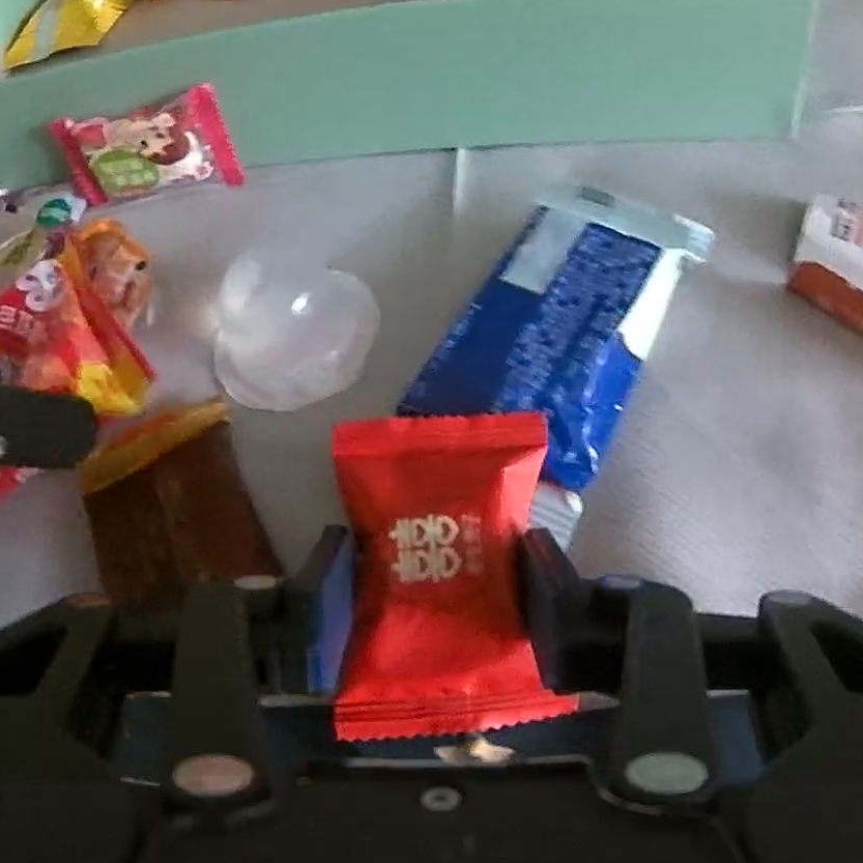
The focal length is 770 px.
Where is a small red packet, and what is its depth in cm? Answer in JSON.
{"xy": [438, 655], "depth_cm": 13.5}
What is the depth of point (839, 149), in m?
0.230
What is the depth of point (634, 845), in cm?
4.7
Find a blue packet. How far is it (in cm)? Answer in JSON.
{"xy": [559, 332], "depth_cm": 19.1}
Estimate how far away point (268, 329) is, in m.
0.223
